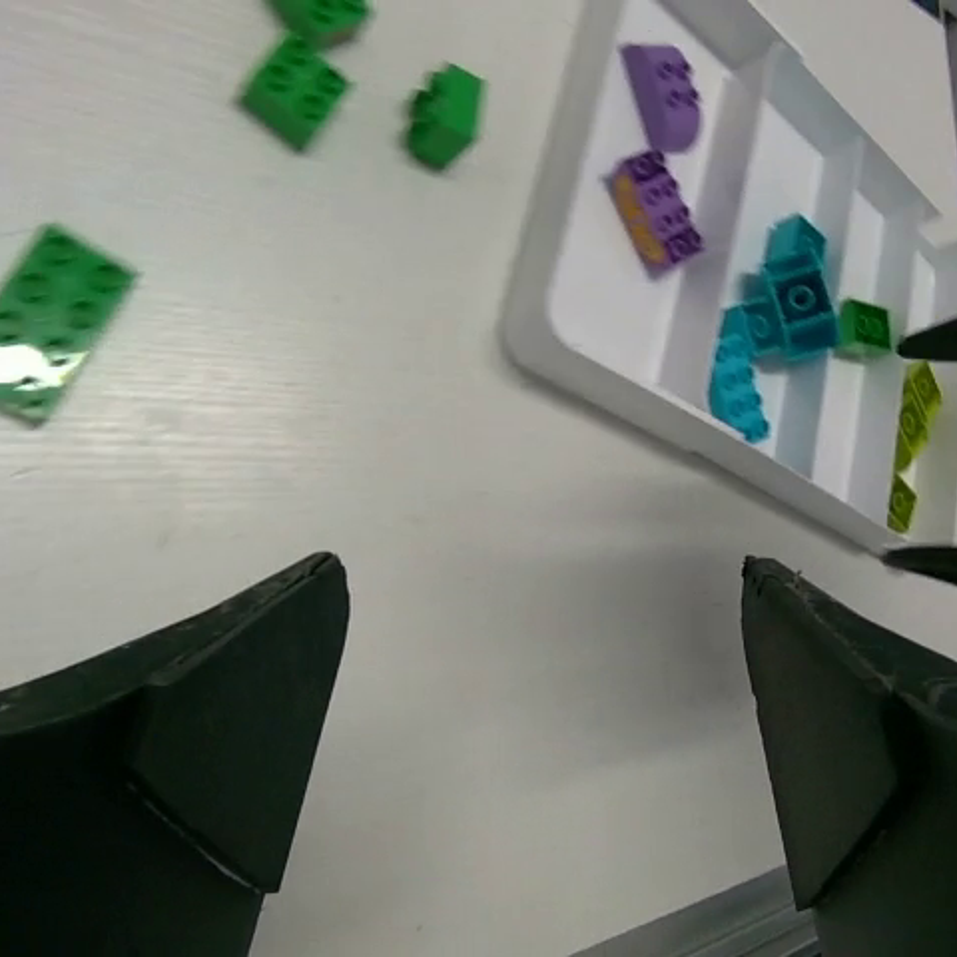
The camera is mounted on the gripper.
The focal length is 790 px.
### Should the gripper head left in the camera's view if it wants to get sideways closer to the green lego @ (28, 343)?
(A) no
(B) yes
B

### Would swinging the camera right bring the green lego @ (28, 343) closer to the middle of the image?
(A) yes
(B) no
B

